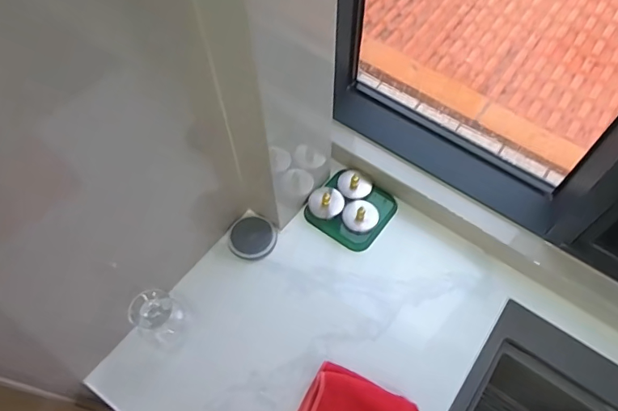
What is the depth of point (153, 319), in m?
0.674
